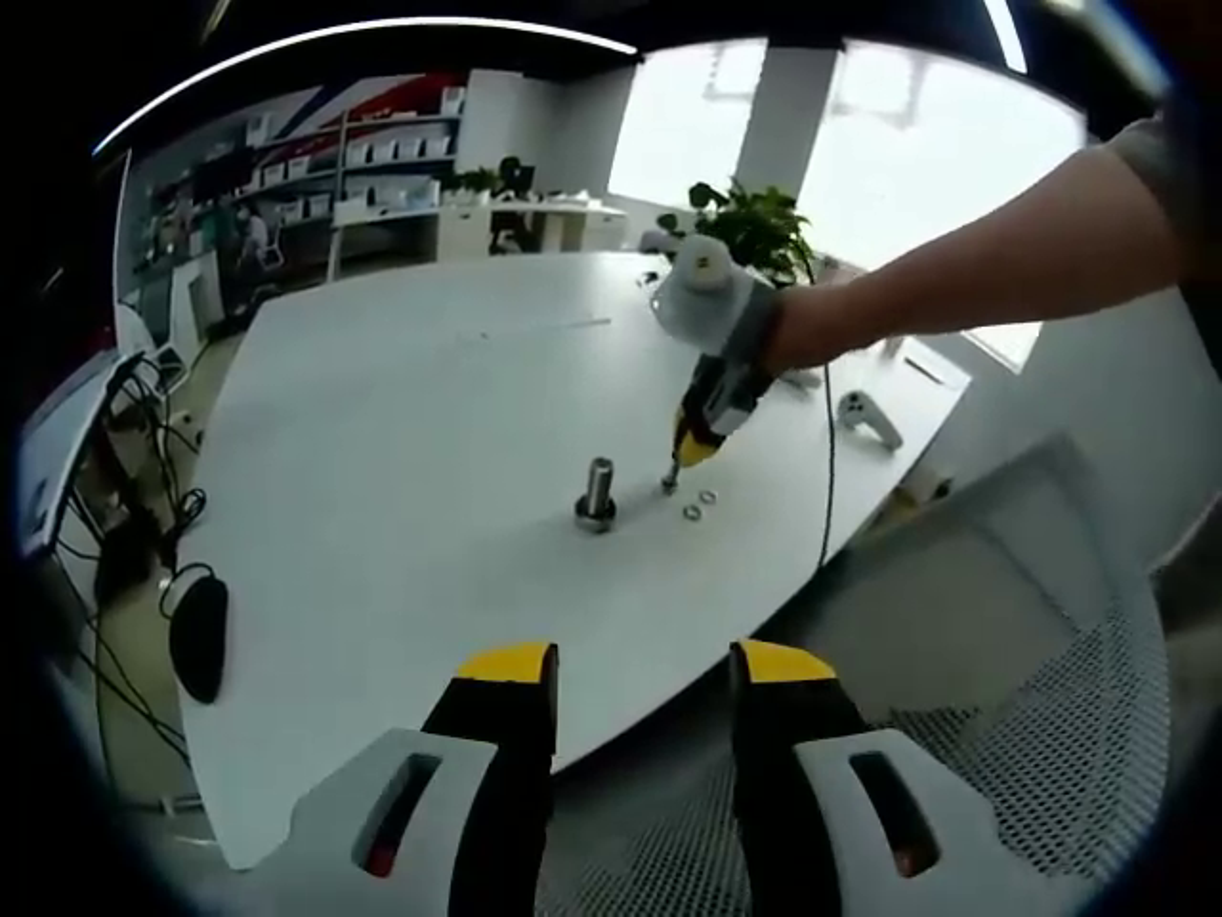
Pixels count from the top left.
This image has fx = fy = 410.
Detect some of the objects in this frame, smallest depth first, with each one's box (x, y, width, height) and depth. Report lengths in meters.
metal bolt: [575, 457, 42, 76]; 0.342 m
white desk: [179, 254, 789, 613]; 0.359 m
white game controller: [836, 390, 67, 61]; 0.603 m
green potted plant: [657, 180, 164, 107]; 0.873 m
green potted plant: [441, 168, 59, 36]; 2.668 m
white desk: [327, 201, 299, 82]; 3.007 m

